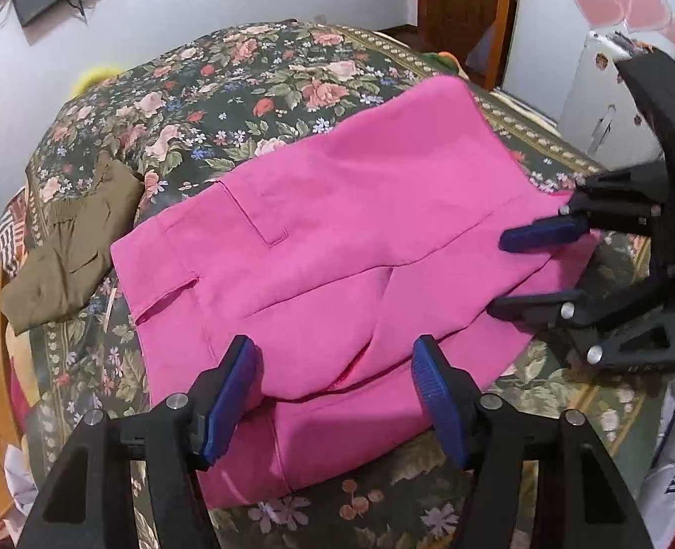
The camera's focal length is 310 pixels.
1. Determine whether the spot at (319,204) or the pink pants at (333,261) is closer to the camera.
The pink pants at (333,261).
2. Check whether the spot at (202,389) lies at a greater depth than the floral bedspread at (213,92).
No.
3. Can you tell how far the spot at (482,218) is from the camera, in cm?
19.7 centimetres.
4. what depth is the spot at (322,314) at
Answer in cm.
13.8 centimetres.
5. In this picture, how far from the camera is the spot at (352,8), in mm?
1411 millimetres.
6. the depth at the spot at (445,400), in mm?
80 millimetres.
